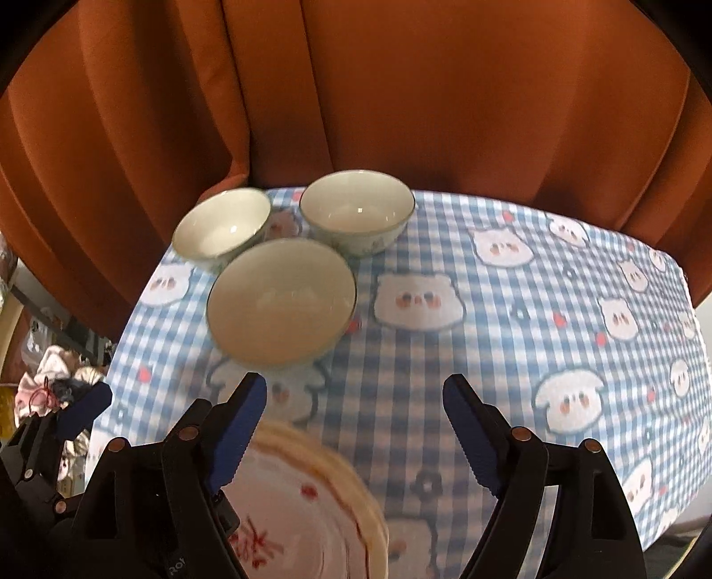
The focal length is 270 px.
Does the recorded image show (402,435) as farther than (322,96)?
No

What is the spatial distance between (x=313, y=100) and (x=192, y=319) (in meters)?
0.310

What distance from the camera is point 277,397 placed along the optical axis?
0.236 meters

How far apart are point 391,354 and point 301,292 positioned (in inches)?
4.07

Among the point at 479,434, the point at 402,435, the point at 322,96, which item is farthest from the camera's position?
the point at 322,96

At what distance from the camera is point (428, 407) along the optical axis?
0.750 feet

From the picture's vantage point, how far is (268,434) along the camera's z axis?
0.178m

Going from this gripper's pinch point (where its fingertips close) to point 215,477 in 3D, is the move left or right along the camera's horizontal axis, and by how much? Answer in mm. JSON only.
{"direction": "left", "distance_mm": 42}

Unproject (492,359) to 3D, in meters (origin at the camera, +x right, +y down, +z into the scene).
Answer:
(0.142, 0.055, 0.251)

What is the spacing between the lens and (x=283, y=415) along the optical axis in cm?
22.7

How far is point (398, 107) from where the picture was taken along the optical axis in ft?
0.939

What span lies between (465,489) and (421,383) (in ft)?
0.359

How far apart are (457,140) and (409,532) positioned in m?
0.462

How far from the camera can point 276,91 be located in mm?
254

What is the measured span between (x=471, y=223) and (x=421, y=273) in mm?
135

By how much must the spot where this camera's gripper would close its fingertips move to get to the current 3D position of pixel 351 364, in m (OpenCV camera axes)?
(-0.003, 0.019, 0.125)

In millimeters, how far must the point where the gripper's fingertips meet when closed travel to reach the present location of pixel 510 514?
95

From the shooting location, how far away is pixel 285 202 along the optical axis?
39.3cm

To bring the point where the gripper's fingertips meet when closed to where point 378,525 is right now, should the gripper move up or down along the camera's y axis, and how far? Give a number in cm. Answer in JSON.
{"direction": "down", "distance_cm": 11.2}

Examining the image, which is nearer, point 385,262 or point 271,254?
point 271,254

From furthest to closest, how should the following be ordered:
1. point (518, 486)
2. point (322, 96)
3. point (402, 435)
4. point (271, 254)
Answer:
point (322, 96)
point (271, 254)
point (402, 435)
point (518, 486)

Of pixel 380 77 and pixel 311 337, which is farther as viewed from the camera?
pixel 380 77

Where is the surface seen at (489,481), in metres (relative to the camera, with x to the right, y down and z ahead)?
(0.041, 0.053, 0.063)

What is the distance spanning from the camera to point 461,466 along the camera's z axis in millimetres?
196

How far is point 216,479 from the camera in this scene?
0.061 metres

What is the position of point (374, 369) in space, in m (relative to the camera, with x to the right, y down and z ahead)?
(0.019, 0.059, 0.251)

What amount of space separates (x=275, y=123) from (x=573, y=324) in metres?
0.472
